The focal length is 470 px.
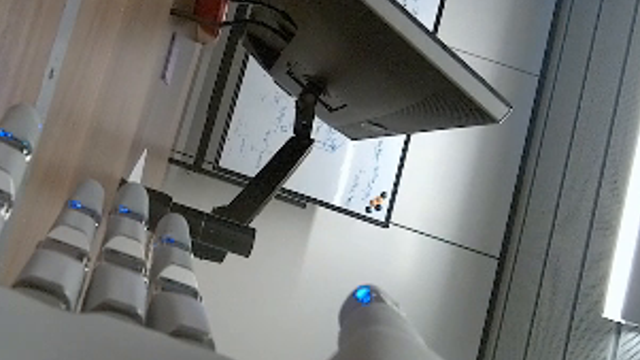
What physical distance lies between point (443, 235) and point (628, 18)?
106.0 cm

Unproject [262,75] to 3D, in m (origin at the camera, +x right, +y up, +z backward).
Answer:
(-0.257, 0.411, -2.029)

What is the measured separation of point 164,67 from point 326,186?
145.5 centimetres

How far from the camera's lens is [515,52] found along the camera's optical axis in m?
2.639

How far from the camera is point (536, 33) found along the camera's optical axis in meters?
2.677

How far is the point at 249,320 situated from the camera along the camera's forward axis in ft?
7.047

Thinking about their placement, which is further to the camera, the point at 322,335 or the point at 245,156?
the point at 322,335

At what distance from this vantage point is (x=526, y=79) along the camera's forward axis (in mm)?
2631

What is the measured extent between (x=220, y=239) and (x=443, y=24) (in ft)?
7.005

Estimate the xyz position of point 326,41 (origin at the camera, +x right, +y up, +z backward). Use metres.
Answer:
(0.002, 0.193, -0.747)

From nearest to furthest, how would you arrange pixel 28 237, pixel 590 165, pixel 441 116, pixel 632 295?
1. pixel 28 237
2. pixel 441 116
3. pixel 632 295
4. pixel 590 165

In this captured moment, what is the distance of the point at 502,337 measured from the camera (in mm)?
2277

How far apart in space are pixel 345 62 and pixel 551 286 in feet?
5.613

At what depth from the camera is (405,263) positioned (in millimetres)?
2356

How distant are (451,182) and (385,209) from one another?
1.660 feet

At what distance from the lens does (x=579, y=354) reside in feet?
6.313

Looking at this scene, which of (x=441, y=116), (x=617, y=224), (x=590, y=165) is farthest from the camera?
(x=590, y=165)

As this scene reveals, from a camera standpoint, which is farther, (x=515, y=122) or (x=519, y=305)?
(x=515, y=122)

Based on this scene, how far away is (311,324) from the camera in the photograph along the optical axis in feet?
7.273

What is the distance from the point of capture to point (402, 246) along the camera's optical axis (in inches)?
93.03

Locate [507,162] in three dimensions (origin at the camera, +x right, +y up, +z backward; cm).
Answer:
(84.5, 6.9, -254.2)

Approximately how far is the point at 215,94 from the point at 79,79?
70.63 inches

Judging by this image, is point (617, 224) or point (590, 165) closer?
point (617, 224)
